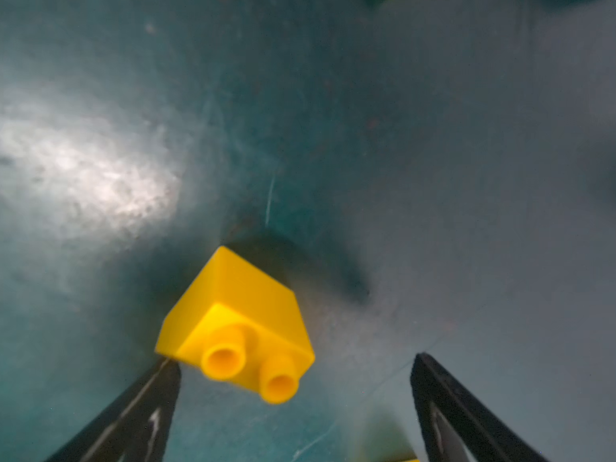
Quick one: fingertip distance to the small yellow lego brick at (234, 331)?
0.043 metres
